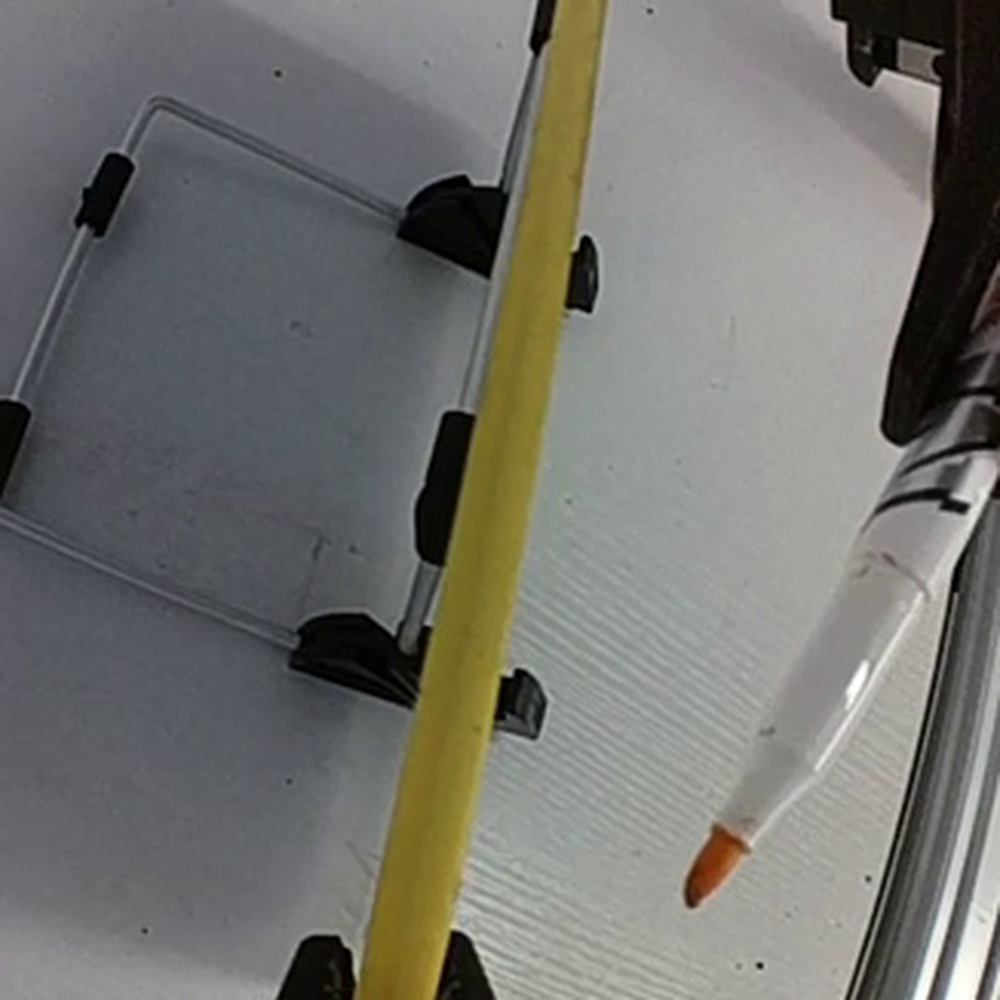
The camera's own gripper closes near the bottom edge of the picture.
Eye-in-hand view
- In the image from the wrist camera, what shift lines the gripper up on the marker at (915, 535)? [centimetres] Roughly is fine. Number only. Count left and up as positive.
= [-6, 3]
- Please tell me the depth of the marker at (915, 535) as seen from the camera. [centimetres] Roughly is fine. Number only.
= 10
